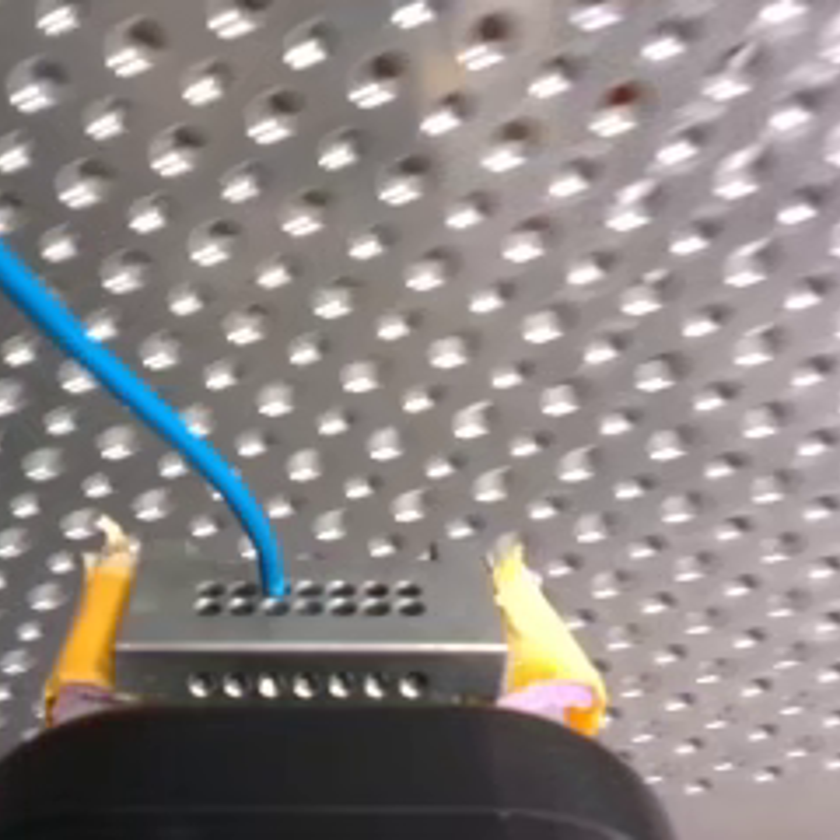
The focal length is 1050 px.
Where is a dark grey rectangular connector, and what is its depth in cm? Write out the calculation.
Position in the image: (379, 635)
Opposite edges: (124, 624), (498, 624)
Apparent size = 498 - 124 = 374 px
Actual size ~ 4.0 cm
Depth = focal length * actual size / apparent size = 1050 * 4.0 / 374 = 11.2 cm
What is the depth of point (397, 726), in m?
0.082
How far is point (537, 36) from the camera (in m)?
0.189
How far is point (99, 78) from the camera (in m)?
0.197
